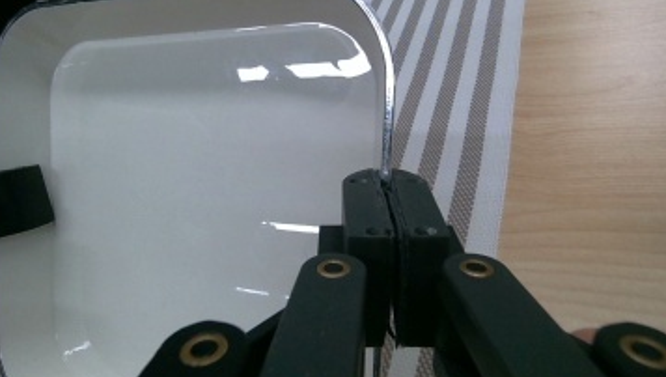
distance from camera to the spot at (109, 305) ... 15.4 centimeters.
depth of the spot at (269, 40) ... 14.0 centimeters.
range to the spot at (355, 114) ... 12.5 centimeters.
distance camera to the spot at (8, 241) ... 14.5 centimeters.
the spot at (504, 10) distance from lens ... 30.8 centimeters.
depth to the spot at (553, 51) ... 26.0 centimeters.
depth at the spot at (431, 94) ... 27.2 centimeters.
